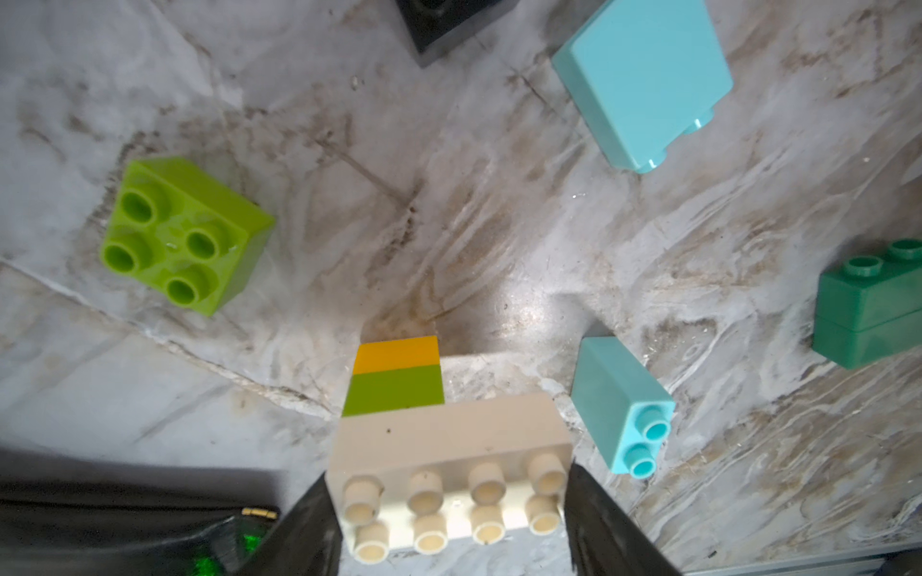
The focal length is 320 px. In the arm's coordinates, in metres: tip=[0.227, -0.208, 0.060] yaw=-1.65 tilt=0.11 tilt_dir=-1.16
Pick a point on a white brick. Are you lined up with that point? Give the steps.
White brick: pixel (449, 438)
Going straight down, the gripper lands at: (455, 482)
Offset right in the image ≈ -0.001 m
Offset up in the image ≈ 0.018 m
Image right, in the arm's axes = (cos(yaw), sin(yaw)) = (cos(-1.65), sin(-1.65)) = (-0.079, -0.997)
Image up, in the arm's axes = (-sin(yaw), cos(yaw)) = (0.997, -0.079)
Move = offset right * image right + offset up * image up = -0.001 * (-0.079, -0.997) + 0.018 * (0.997, -0.079) = (0.018, 0.000) m
Goal = tip + move = (0.227, -0.208) + (0.018, 0.000) = (0.245, -0.208) m
Distance to move = sqrt(0.018^2 + 0.000^2) = 0.018 m
Lined up (within 0.02 m)? 0.018 < 0.02, so yes
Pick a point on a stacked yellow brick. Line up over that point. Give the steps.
Stacked yellow brick: pixel (396, 354)
Going straight down, the gripper lands at: (455, 482)
Offset right in the image ≈ -0.019 m
Offset up in the image ≈ 0.019 m
Image right, in the arm's axes = (cos(yaw), sin(yaw)) = (cos(-1.65), sin(-1.65)) = (-0.079, -0.997)
Image up, in the arm's axes = (-sin(yaw), cos(yaw)) = (0.997, -0.079)
Move = offset right * image right + offset up * image up = -0.019 * (-0.079, -0.997) + 0.019 * (0.997, -0.079) = (0.020, 0.017) m
Goal = tip + move = (0.227, -0.208) + (0.020, 0.017) = (0.247, -0.191) m
Distance to move = sqrt(0.020^2 + 0.017^2) = 0.026 m
Lined up before moving (within 0.02 m)? 0.026 >= 0.02, so no
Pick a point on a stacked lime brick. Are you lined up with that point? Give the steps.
Stacked lime brick: pixel (393, 390)
Going straight down, the gripper lands at: (455, 482)
Offset right in the image ≈ -0.018 m
Offset up in the image ≈ 0.018 m
Image right, in the arm's axes = (cos(yaw), sin(yaw)) = (cos(-1.65), sin(-1.65)) = (-0.079, -0.997)
Image up, in the arm's axes = (-sin(yaw), cos(yaw)) = (0.997, -0.079)
Move = offset right * image right + offset up * image up = -0.018 * (-0.079, -0.997) + 0.018 * (0.997, -0.079) = (0.019, 0.017) m
Goal = tip + move = (0.227, -0.208) + (0.019, 0.017) = (0.246, -0.191) m
Distance to move = sqrt(0.019^2 + 0.017^2) = 0.025 m
Lined up (within 0.02 m)? 0.025 >= 0.02, so no
